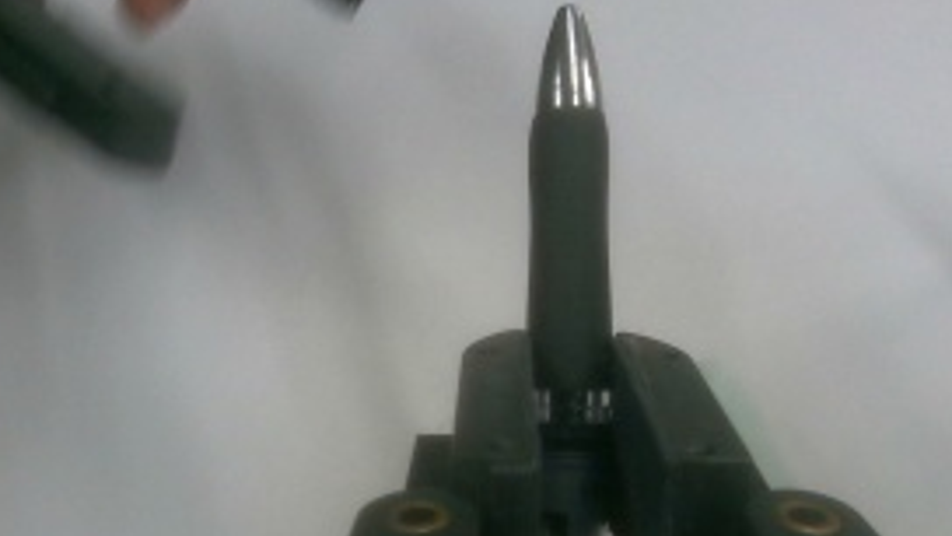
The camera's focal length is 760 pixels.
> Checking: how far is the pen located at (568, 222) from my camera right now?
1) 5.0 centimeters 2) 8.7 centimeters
2)
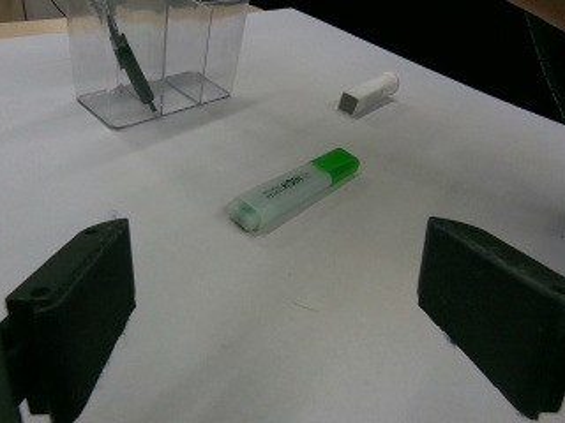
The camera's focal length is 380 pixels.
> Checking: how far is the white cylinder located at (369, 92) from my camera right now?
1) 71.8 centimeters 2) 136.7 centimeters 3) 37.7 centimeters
3)
